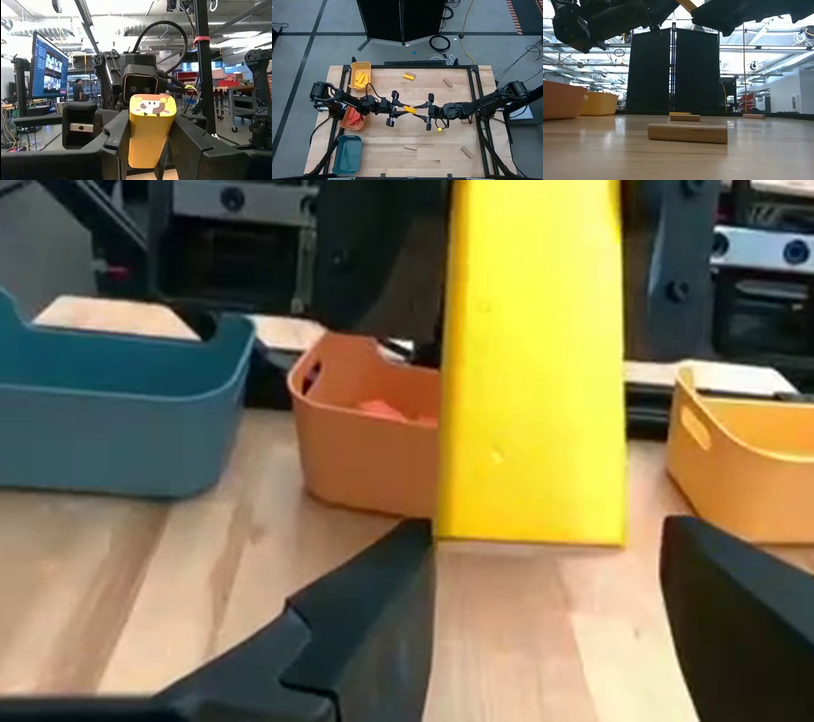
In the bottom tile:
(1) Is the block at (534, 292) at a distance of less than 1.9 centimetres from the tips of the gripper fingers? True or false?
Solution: false
